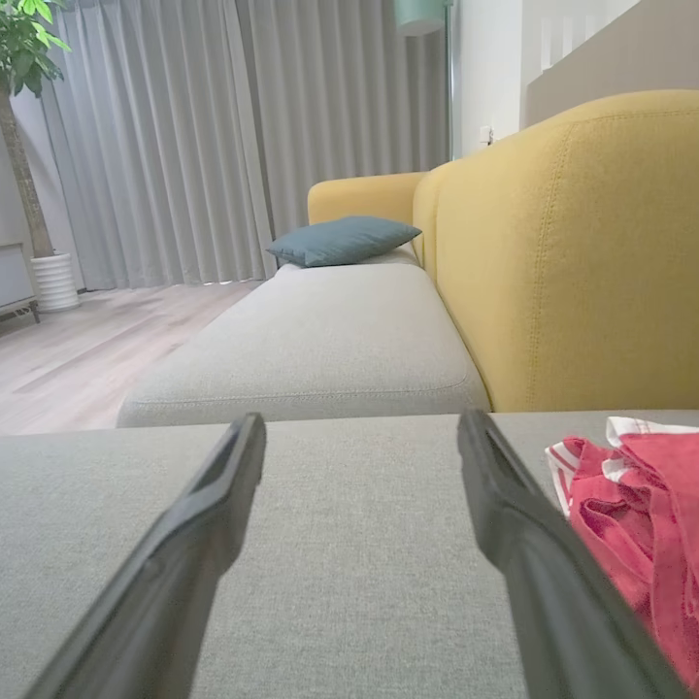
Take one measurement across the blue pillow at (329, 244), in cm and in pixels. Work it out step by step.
True span ≈ 52.9 cm
Opposite edges: (276, 257), (412, 226)
Span in pixels = sqrt((412 - 276)^2 + (257 - 226)^2) = 139 px
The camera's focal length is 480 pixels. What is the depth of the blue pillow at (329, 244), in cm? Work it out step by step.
Depth = focal length * true span / span in pixels = 480 * 52.9 / 139 = 182.7 cm
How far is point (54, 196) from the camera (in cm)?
361.0
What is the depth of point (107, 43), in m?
3.335
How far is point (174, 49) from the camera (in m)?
3.322
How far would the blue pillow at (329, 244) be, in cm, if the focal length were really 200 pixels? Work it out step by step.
Depth = focal length * true span / span in pixels = 200 * 52.9 / 139 = 76.1 cm
